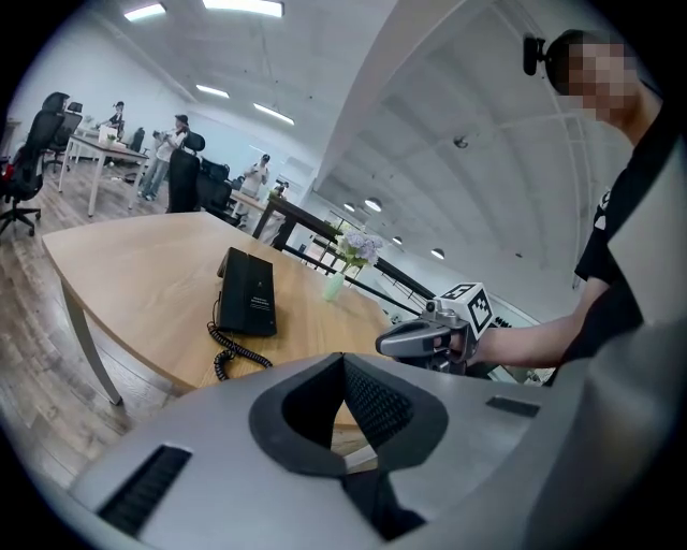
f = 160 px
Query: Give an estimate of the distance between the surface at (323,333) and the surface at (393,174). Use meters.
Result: 4.727 m
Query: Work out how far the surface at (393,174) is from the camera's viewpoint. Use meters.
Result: 3.890 m
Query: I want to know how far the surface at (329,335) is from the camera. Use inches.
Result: 17.7 in
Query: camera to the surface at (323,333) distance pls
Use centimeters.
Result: 44.2 cm
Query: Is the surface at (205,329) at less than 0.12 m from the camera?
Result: no
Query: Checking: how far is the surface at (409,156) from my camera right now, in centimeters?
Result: 308.8 cm
